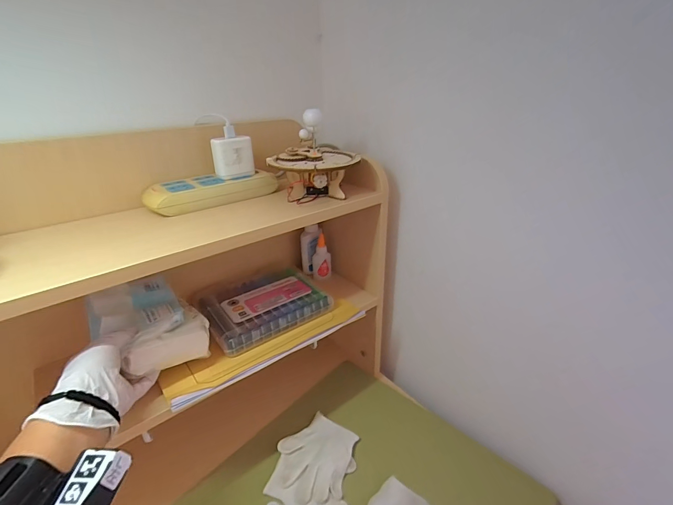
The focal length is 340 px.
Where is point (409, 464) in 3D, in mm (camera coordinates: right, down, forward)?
(130, 379, 602)

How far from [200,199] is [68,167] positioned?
154 mm

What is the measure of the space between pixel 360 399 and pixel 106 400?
1.518 feet

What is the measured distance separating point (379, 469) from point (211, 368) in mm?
383

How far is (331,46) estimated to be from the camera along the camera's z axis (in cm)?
57.4

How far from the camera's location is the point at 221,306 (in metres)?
0.528

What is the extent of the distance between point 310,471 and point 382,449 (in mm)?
178

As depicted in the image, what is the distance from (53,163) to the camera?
15.72 inches

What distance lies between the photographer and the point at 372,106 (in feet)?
1.872

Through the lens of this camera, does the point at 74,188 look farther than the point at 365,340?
No

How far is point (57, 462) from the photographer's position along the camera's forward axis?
0.823ft

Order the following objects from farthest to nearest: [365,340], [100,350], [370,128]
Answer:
[365,340] → [370,128] → [100,350]

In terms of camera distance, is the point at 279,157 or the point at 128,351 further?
the point at 279,157

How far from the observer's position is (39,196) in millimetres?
404

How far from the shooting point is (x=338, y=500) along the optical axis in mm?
472

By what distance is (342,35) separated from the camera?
1.827 feet

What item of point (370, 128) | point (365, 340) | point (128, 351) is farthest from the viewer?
point (365, 340)

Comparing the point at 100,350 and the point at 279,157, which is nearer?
the point at 100,350

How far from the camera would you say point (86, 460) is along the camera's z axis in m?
0.244

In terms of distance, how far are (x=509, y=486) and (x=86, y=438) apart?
0.573 m

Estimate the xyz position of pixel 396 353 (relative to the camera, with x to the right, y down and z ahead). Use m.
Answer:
(0.124, 0.211, 0.698)

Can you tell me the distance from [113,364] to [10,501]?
0.120m

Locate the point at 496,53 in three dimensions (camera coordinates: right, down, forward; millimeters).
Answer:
(183, -227, 383)
